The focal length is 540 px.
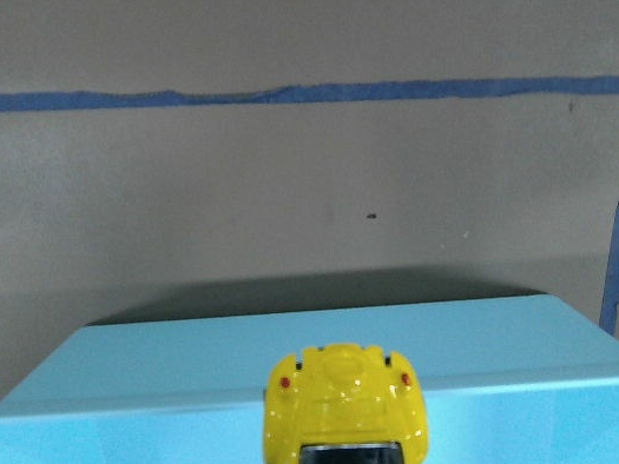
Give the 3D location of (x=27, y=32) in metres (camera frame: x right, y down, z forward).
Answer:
(-0.150, -0.106, 0.284)

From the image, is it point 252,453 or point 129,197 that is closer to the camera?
point 129,197

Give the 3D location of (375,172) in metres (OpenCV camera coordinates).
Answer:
(0.038, -0.034, 0.312)

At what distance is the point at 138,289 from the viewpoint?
333 millimetres

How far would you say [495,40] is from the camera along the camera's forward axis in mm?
289

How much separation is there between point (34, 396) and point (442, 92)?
258 millimetres

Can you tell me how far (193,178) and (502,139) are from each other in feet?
0.577

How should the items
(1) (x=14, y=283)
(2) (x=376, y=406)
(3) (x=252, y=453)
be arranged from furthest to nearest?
(3) (x=252, y=453) → (1) (x=14, y=283) → (2) (x=376, y=406)

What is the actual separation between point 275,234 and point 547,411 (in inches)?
8.49

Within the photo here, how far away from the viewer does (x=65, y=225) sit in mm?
319

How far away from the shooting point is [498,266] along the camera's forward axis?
1.089ft

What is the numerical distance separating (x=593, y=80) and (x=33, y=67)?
0.995 feet

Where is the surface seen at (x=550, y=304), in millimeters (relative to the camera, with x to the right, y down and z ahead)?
(141, 42, 323)

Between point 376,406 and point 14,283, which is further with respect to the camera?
point 14,283

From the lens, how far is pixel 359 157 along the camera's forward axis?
0.309 meters

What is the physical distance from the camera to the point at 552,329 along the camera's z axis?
29.0 centimetres

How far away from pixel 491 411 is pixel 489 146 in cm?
17.7

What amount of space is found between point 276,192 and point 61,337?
0.548 ft

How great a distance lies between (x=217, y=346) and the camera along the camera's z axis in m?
0.296

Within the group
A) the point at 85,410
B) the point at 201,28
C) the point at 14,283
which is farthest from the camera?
the point at 14,283

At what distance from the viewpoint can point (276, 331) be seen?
311 mm

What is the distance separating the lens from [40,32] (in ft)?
0.931

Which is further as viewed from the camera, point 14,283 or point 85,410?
point 14,283
